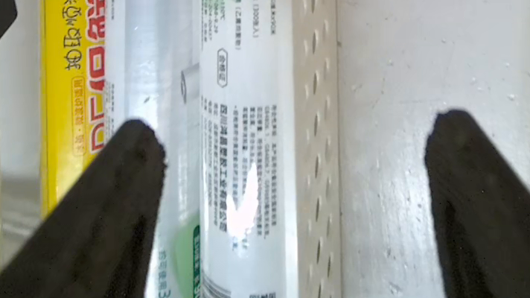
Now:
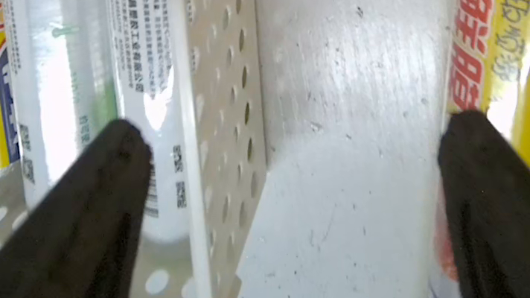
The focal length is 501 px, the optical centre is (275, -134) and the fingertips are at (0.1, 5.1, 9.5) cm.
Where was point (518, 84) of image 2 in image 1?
out of view
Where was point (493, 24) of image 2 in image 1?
out of view
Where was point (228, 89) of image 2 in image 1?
[315, 241]
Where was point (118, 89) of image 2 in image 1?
[204, 224]
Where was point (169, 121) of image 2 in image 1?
[252, 263]
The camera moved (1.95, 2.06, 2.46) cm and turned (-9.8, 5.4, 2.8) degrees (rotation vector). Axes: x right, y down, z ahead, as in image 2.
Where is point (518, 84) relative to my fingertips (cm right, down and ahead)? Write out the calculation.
Same point in image 1: out of view, so can't triangulate
Depth by eye ≈ 16.2 cm
Right of the camera ≈ 7.9 cm
Down from the camera ≈ 6.6 cm
Offset = (right, down, depth) - fingertips = (7.9, 6.6, 16.2) - (0.1, 5.1, 9.5) = (7.8, 1.5, 6.7) cm
Between the fingers? no
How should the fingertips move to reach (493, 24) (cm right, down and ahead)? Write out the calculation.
Same point in image 1: out of view, so can't triangulate
Depth by eye ≈ 16.4 cm
Right of the camera ≈ 7.1 cm
Down from the camera ≈ 4.8 cm
Offset = (right, down, depth) - fingertips = (7.1, 4.8, 16.4) - (0.1, 5.1, 9.5) = (7.0, -0.3, 6.9) cm
Between the fingers? no
